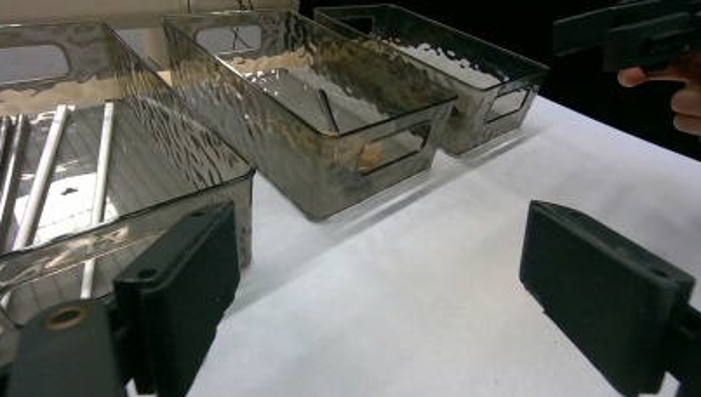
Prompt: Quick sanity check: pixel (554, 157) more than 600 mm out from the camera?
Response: No.

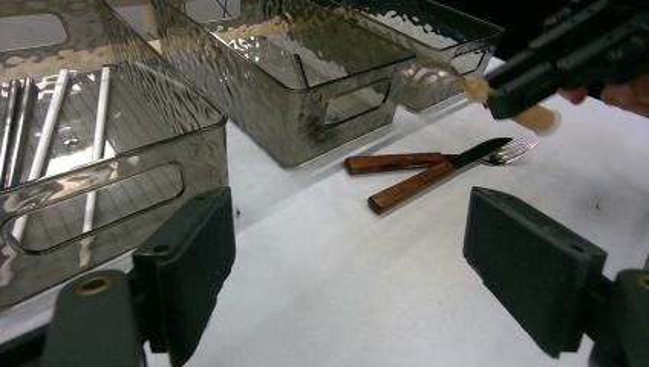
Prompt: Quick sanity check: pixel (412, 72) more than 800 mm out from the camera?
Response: No.

